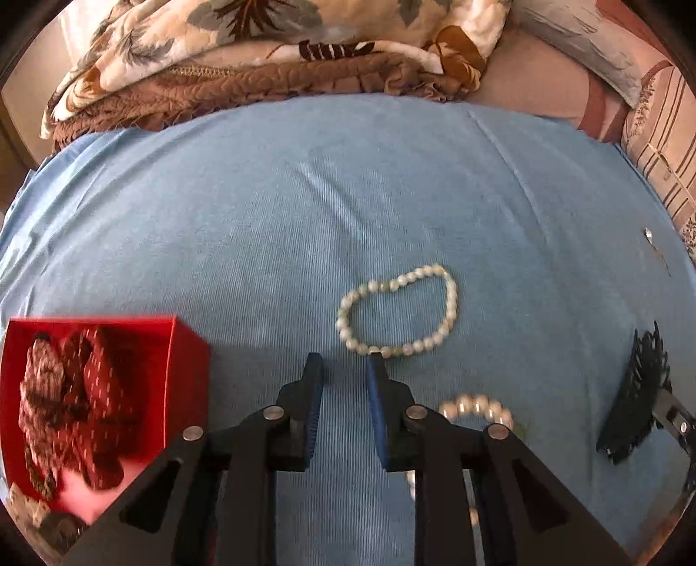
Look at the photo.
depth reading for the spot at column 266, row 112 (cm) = 23.4
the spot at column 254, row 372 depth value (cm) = 12.1
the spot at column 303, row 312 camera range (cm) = 13.5
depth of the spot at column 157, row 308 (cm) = 13.4
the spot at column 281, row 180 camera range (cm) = 17.8
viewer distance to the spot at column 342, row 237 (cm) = 15.5
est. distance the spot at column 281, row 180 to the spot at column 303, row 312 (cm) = 10.4
